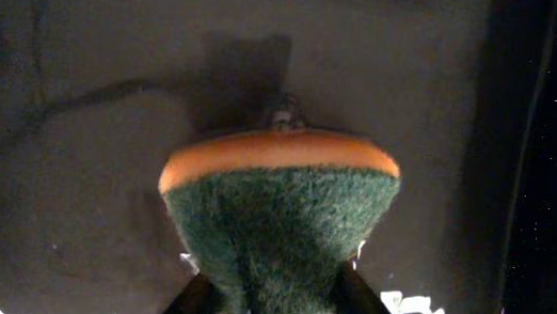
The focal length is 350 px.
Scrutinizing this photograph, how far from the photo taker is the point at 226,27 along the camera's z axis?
0.09 m

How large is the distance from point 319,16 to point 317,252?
0.06 meters

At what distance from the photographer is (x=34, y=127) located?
3.46 inches

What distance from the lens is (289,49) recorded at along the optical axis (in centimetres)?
9.2

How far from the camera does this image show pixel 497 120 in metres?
0.10

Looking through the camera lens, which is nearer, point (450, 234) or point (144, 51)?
point (144, 51)

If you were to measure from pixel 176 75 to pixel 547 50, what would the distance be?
10.6cm

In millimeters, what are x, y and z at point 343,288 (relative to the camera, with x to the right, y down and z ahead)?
(13, 27, 72)

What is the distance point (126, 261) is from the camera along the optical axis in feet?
0.32

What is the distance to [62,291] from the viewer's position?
0.10 metres

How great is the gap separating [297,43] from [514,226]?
88mm

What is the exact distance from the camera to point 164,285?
0.10 meters

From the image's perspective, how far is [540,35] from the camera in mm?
98

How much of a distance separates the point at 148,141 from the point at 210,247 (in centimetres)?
3.5

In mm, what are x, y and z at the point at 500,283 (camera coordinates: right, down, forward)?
(72, 41, 112)

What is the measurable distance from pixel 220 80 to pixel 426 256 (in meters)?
0.08

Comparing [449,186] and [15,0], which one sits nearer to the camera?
[15,0]

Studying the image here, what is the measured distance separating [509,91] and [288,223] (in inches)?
3.11

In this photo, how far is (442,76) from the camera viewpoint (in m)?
0.10

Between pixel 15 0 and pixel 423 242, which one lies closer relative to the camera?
pixel 15 0

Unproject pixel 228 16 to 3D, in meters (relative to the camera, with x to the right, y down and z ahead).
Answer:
(-0.013, -0.036, 0.089)
